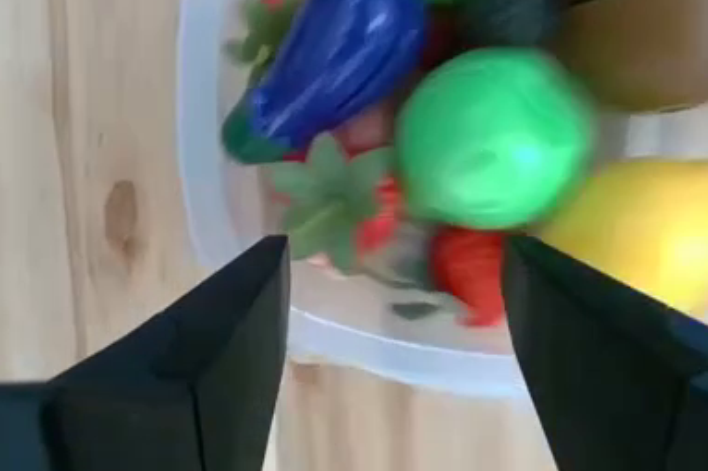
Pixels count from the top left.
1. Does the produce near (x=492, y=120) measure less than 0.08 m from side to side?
Yes.
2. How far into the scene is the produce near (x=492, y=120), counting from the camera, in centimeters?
The camera is separated from the produce near (x=492, y=120) by 14.2 cm.
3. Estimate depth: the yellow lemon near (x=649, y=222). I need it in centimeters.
The camera sees the yellow lemon near (x=649, y=222) at a depth of 13.8 cm.
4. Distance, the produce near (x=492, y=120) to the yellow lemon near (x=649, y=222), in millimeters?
The distance of the produce near (x=492, y=120) from the yellow lemon near (x=649, y=222) is about 43 mm.
